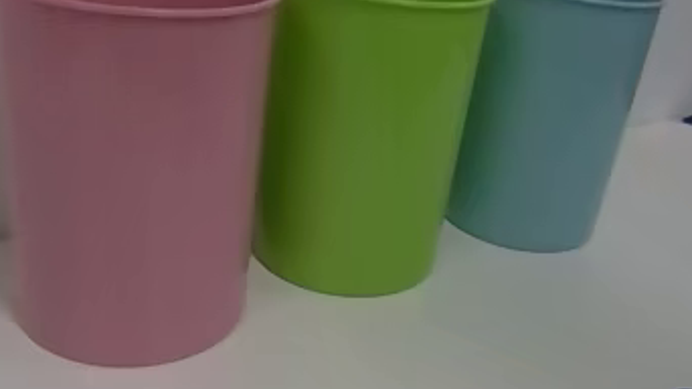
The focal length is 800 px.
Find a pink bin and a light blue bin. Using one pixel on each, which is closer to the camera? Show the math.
Pink bin: at (132, 122), depth ~ 40.4 cm
Light blue bin: at (557, 78), depth ~ 59.9 cm
Compare the depths: 40.4 < 59.9
Answer: pink bin
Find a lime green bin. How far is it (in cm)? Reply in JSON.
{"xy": [369, 92], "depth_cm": 50.4}
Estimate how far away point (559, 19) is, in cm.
58.4
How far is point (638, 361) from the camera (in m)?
0.534
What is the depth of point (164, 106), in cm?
40.6
